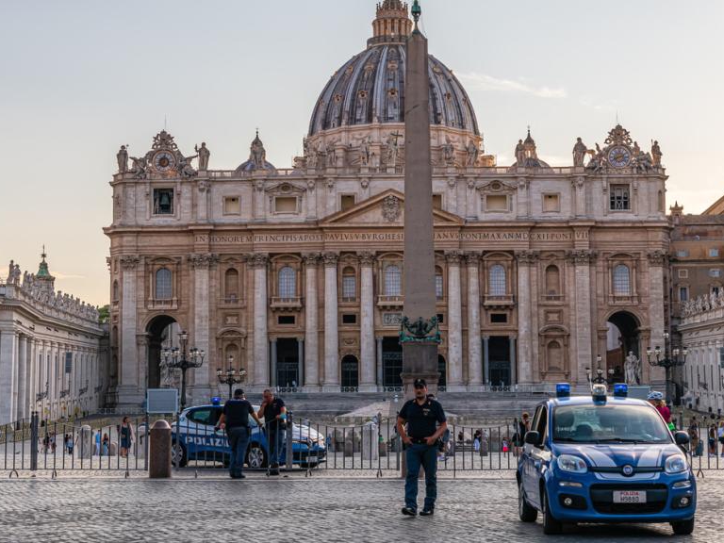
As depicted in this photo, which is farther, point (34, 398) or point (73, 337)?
point (73, 337)

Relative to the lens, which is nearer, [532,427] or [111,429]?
[532,427]

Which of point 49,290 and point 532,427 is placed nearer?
point 532,427

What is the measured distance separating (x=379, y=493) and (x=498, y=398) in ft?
184

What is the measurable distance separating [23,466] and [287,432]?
22.4 feet

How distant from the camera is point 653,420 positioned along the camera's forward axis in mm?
17924

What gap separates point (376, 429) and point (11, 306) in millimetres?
20154

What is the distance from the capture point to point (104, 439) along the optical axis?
42.7m

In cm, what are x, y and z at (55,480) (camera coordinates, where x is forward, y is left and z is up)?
(2652, 616, -419)

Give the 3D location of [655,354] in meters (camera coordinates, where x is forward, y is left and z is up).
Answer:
(63.78, -14.28, -4.06)

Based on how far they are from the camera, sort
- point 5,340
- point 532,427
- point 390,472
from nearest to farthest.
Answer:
point 532,427 → point 390,472 → point 5,340

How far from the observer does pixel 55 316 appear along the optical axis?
71145mm

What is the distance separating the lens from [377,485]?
25.1 m

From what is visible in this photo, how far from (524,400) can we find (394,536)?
60.9 meters

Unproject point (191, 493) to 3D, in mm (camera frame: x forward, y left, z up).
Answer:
(23159, 2987, -3898)

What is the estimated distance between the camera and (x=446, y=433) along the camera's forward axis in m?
22.0

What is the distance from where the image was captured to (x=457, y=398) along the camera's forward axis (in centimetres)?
7792

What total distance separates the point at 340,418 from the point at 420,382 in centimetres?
4238

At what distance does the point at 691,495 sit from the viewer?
16593 mm

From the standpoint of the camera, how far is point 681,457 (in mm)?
16828

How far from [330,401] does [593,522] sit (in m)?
61.6

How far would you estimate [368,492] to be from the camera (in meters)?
23.4

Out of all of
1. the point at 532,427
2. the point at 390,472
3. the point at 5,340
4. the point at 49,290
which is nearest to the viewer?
the point at 532,427
